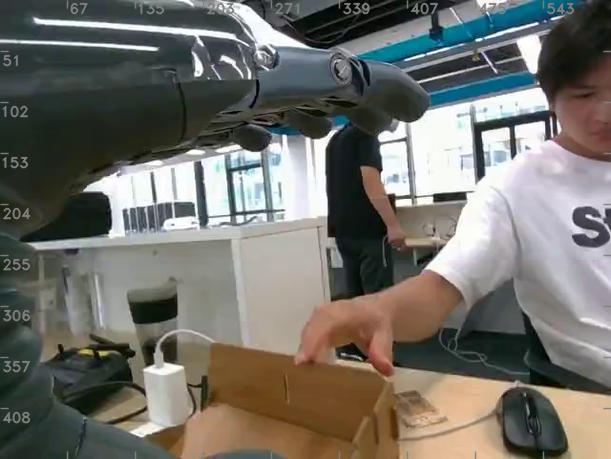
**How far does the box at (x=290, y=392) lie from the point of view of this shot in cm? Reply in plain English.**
Approximately 33.9 centimeters.

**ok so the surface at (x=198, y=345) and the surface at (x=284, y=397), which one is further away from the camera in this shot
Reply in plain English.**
The surface at (x=198, y=345), by depth.

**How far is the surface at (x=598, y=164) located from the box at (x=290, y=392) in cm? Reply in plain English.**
That's roughly 66.0 centimeters.

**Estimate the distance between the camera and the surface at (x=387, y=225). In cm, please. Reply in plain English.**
The camera is 203.9 centimeters from the surface at (x=387, y=225).

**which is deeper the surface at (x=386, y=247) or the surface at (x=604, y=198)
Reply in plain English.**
Farther: the surface at (x=386, y=247)

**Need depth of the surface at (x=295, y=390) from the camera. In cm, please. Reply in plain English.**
I'd estimate 33.6 centimeters.

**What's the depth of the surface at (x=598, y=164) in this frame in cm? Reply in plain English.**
The depth is 67.5 centimeters.

